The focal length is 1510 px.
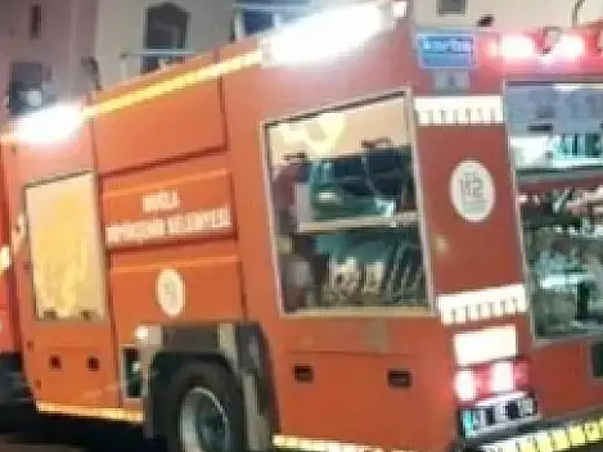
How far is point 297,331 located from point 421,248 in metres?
1.20

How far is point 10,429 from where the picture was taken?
1365cm

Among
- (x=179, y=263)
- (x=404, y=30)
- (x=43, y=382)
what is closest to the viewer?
(x=404, y=30)

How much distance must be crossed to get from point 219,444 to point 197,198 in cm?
161

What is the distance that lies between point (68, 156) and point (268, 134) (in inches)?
100

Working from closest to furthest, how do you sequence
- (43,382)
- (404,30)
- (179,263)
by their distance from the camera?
(404,30), (179,263), (43,382)

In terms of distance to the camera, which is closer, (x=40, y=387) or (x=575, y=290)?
(x=575, y=290)

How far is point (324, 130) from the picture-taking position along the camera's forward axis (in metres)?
8.70

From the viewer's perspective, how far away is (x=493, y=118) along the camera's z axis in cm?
836

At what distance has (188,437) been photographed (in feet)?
32.7

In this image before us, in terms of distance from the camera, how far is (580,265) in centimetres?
887

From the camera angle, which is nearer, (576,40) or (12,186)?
(576,40)

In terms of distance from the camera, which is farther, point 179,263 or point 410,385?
point 179,263

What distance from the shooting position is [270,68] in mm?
9060

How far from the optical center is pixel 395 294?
27.5 ft

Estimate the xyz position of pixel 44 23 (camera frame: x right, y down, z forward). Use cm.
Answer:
(-630, -497, 3679)

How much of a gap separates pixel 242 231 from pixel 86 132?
81.8 inches

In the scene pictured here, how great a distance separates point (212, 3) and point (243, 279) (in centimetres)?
2872

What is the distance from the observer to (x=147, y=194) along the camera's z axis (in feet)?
33.6

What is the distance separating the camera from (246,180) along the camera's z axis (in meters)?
9.29

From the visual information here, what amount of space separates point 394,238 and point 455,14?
12.8 m

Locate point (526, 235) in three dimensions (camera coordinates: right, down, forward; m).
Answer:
(1.26, 0.05, 8.58)

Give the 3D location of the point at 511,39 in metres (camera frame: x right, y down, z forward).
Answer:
(1.18, -1.05, 8.59)
